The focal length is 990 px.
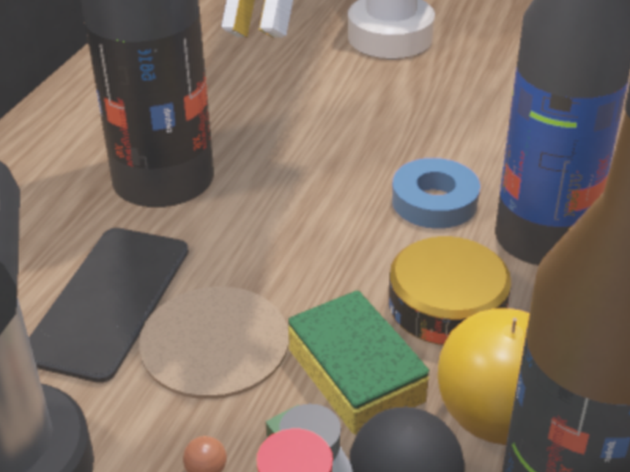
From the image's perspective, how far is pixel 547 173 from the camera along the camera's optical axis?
0.699m

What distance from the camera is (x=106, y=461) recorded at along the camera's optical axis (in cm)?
61.7

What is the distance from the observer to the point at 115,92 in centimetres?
74.4

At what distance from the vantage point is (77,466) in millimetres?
579

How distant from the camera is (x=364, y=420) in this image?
625mm

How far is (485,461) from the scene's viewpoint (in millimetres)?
616

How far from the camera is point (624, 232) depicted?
1.381 feet

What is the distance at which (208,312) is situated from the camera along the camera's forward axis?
0.712 metres

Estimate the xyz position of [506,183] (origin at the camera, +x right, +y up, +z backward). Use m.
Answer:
(0.142, 0.039, -0.737)

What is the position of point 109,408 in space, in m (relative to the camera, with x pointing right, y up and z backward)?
(-0.135, -0.113, -0.650)

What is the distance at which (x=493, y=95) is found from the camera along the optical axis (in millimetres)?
938

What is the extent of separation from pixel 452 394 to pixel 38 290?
0.325 metres

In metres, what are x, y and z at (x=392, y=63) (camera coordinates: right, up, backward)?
(0.078, 0.173, -0.985)
